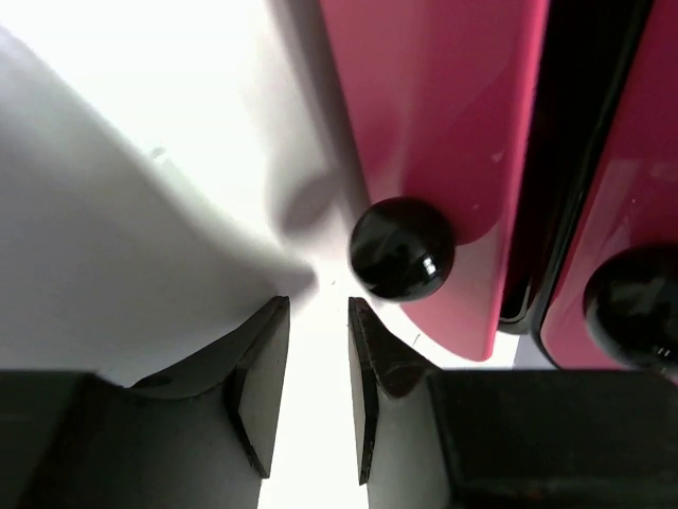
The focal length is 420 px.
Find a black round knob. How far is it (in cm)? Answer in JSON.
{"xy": [400, 239], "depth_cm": 10.7}
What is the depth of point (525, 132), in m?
0.082
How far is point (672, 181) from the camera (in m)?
0.084
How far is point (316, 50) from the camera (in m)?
0.109
